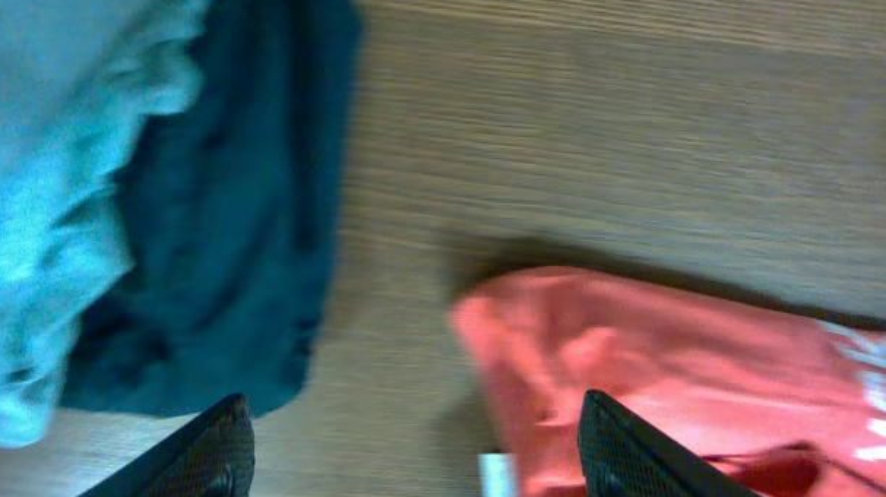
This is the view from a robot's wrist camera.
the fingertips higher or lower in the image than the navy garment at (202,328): Lower.
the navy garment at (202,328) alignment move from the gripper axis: Left by 8 cm / down by 4 cm.
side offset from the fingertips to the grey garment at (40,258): Left by 13 cm.
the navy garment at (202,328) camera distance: 18 cm.
